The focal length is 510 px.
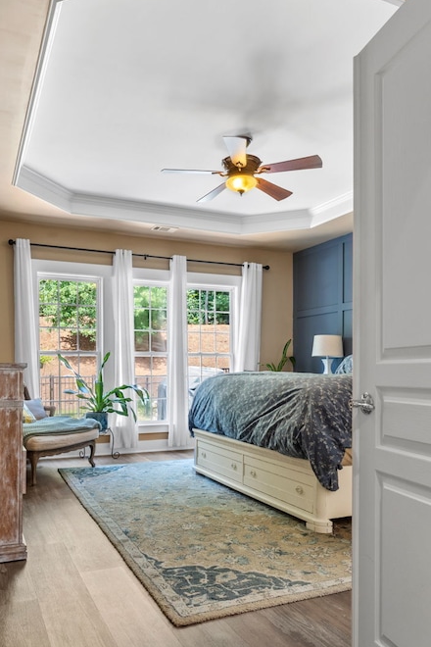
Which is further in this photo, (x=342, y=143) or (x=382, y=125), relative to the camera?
(x=342, y=143)

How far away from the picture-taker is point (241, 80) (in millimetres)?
3300

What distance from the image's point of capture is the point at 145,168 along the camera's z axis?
4678 millimetres

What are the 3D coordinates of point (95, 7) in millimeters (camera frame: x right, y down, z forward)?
(-586, -1526, 2584)

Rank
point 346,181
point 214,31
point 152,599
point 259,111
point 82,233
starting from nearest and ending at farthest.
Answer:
1. point 152,599
2. point 214,31
3. point 259,111
4. point 346,181
5. point 82,233

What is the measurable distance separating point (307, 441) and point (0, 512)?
177cm

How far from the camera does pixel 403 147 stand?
4.90 feet

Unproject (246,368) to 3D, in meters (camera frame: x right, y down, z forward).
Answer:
(0.39, 0.58, 6.57)

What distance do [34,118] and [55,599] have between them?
3139mm

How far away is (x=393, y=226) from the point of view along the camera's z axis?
1.52m

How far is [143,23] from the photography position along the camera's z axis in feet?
8.97

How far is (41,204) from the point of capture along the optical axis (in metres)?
5.00

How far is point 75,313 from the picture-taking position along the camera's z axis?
5.97 meters

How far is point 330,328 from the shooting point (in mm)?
6401

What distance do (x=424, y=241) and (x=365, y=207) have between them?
13.0 inches

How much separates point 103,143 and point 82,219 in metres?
1.49

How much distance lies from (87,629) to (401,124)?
2.07 meters

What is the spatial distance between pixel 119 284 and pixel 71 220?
2.90 ft

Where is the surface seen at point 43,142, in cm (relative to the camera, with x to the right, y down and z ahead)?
(-136, -142, 412)

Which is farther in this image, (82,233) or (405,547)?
(82,233)

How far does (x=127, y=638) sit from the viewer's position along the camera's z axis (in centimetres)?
186

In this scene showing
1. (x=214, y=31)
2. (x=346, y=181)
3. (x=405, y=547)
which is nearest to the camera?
(x=405, y=547)
